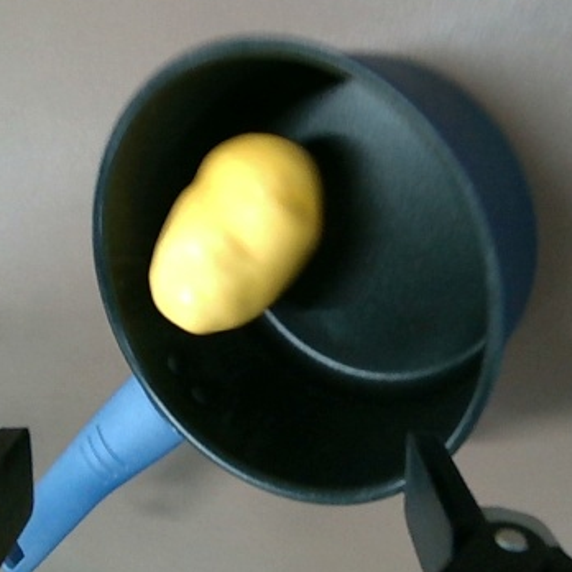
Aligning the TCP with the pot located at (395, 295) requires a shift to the right.
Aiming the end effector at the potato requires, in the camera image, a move up.
